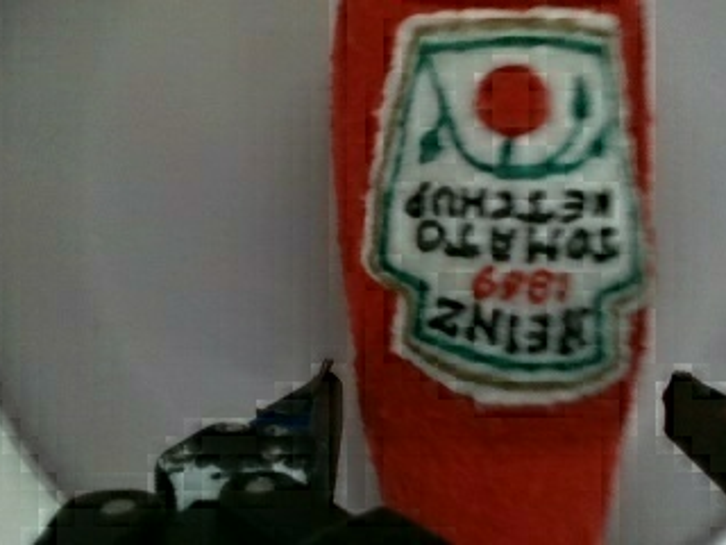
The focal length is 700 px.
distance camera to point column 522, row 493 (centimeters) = 15
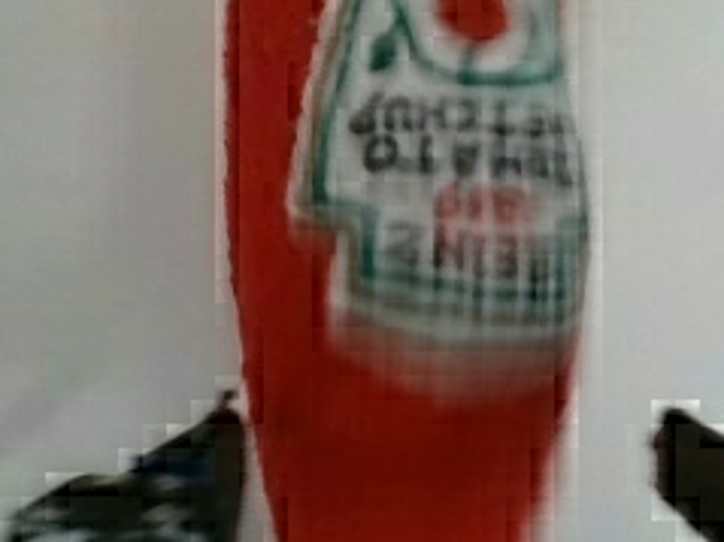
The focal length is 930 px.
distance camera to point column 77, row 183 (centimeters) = 20
